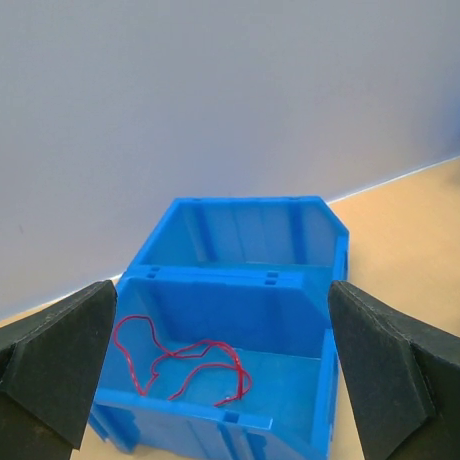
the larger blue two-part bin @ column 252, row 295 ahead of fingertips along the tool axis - 5.1 in
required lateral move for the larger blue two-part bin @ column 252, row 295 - right
